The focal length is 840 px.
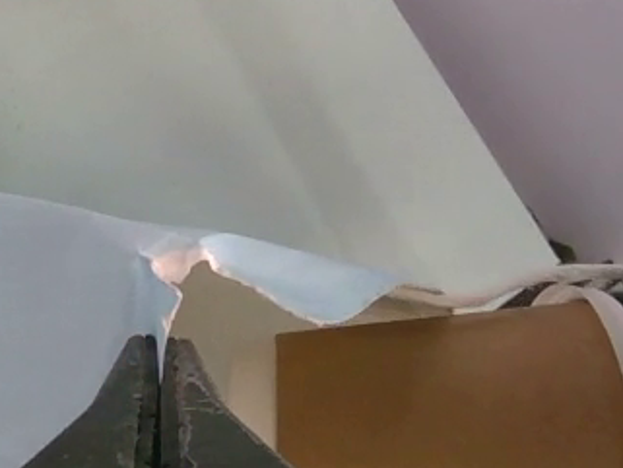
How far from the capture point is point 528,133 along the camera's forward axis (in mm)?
933

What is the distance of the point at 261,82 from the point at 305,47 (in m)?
0.08

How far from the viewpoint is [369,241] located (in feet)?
2.34

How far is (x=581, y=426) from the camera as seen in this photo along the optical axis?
193 mm

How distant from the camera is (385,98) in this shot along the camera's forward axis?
32.05 inches

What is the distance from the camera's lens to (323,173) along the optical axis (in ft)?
2.34

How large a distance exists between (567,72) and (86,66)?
50.5 centimetres

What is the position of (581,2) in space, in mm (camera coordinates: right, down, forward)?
(253, -221, 858)

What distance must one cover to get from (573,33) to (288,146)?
1.129 feet

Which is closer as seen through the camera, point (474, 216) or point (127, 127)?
point (127, 127)

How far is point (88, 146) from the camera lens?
575mm

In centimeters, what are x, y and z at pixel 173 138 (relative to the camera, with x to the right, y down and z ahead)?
(-10.6, -7.2, 62.8)

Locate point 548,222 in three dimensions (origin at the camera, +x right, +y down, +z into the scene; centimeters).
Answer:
(24.9, -1.2, 95.4)

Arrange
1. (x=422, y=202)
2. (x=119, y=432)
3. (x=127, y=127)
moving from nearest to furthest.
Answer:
1. (x=119, y=432)
2. (x=127, y=127)
3. (x=422, y=202)

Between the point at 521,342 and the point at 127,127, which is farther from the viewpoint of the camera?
the point at 127,127

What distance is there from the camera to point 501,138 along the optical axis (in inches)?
37.52

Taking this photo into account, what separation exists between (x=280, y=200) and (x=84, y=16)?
0.21 meters

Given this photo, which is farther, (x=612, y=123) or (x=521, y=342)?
(x=612, y=123)

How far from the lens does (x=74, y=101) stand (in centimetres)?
58.4

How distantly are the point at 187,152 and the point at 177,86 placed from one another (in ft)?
0.20

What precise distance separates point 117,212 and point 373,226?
0.793 ft

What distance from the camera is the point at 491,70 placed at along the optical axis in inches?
36.86

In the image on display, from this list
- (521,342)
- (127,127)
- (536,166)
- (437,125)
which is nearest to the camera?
(521,342)
